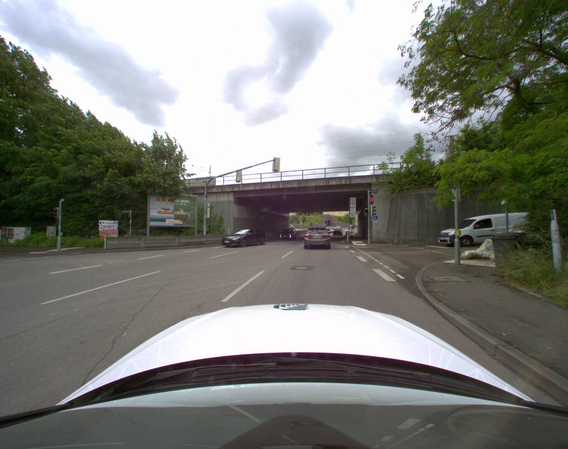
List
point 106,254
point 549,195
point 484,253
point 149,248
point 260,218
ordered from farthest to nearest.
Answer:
point 260,218 → point 149,248 → point 106,254 → point 484,253 → point 549,195

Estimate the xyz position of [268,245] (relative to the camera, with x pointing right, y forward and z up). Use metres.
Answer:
(-1.54, 17.27, -1.81)

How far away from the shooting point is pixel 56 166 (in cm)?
1654

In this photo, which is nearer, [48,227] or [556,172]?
[556,172]

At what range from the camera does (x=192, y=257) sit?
35.0 ft

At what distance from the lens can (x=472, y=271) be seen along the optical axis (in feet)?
20.9

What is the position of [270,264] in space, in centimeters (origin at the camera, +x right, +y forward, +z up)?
(-70, 859, -163)

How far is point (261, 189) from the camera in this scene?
22.6 m

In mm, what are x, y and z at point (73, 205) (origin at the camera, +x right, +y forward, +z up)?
(-17587, 17439, 1456)

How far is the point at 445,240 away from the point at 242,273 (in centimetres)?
1311

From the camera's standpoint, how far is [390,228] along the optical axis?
1849 centimetres

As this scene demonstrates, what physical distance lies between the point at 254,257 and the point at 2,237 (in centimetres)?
2468

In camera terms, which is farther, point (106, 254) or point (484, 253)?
point (106, 254)

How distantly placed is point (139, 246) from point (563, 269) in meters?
19.3

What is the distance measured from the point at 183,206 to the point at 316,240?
12859 mm

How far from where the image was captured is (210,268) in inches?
306

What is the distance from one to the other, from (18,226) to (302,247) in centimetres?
2845

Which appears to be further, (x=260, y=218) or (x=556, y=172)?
(x=260, y=218)

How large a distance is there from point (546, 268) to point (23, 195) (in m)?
32.8

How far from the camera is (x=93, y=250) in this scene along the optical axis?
47.5ft

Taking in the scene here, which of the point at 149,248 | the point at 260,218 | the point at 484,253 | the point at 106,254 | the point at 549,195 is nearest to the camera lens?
the point at 549,195

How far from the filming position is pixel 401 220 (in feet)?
56.9

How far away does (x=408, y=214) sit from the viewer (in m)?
16.9
